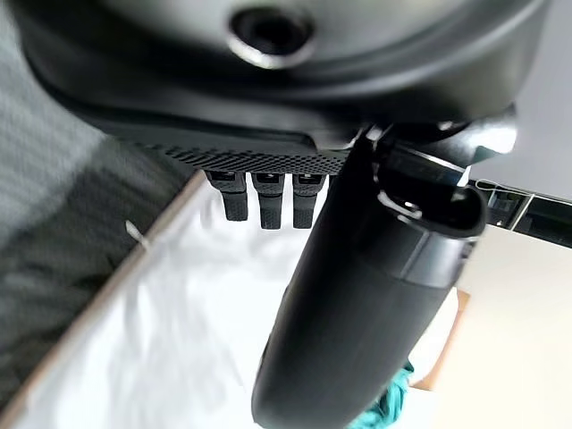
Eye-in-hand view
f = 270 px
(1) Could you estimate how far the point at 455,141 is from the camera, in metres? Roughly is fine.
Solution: 0.06
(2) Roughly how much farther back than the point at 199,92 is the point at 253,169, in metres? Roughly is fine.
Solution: 0.04
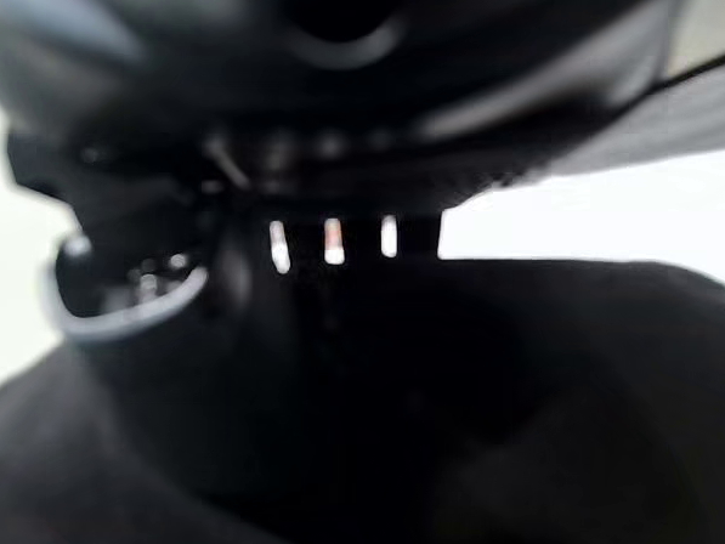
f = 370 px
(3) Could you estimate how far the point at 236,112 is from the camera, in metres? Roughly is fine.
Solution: 0.06
